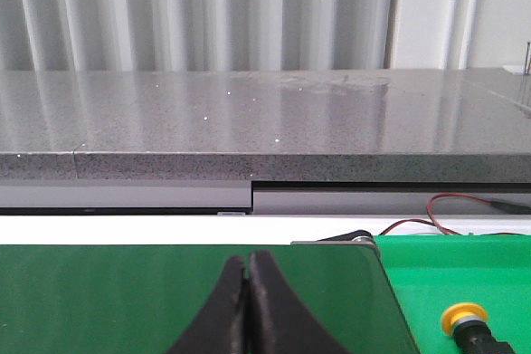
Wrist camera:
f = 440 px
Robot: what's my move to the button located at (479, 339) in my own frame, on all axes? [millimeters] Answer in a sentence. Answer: Your fingertips get to the button located at (479, 339) if you move the hand 179 mm right, 177 mm down and 182 mm forward.
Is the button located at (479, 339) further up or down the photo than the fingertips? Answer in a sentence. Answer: In the photo, the button located at (479, 339) appears further down.
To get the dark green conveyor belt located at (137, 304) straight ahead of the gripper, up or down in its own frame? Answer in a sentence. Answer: To aim directly at the dark green conveyor belt located at (137, 304), the end effector must shift, in its own frame, down.
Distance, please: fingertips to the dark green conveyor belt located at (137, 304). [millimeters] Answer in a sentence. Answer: The distance separating the dark green conveyor belt located at (137, 304) from the fingertips is 243 mm.
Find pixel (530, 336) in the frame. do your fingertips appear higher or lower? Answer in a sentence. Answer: The fingertips are higher in the frame.
